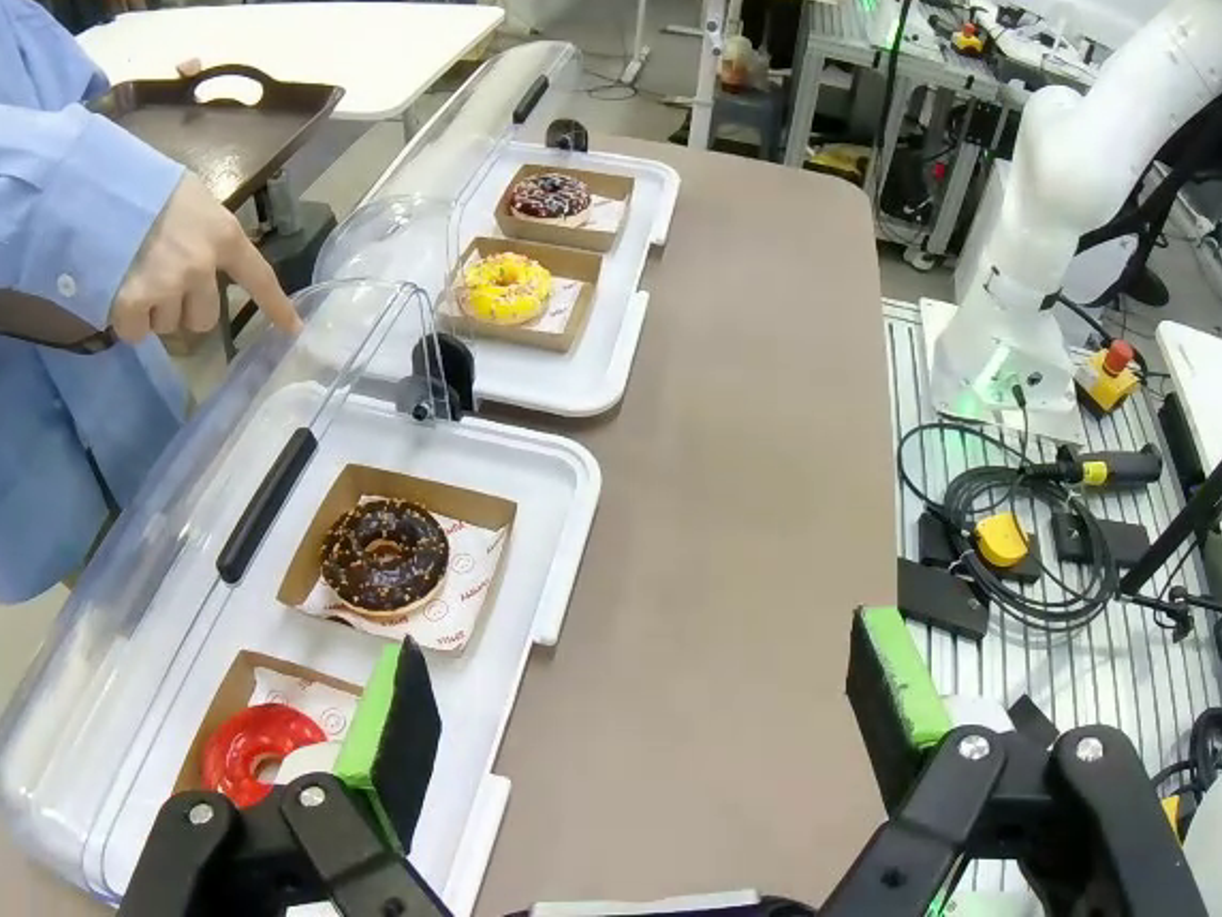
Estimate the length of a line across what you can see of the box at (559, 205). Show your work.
True size ≈ 14.8 cm
Opposite edges: (500, 197), (627, 216)
Size in pixels = sqrt((627 - 500)^2 + (216 - 197)^2) = 128 px
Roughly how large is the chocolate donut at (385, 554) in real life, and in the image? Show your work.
True size ≈ 9.0 cm
Opposite edges: (337, 595), (435, 519)
Size in pixels = sqrt((435 - 337)^2 + (595 - 519)^2) = 124 px
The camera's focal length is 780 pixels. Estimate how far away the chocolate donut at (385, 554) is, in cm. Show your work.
Depth = focal length * true size / size in pixels = 780 * 9.0 / 124 = 56.6 cm
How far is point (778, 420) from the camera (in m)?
0.690
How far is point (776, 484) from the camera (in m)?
0.639
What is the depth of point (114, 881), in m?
0.372
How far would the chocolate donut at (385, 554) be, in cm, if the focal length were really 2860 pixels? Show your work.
Depth = focal length * true size / size in pixels = 2860 * 9.0 / 124 = 207.6 cm
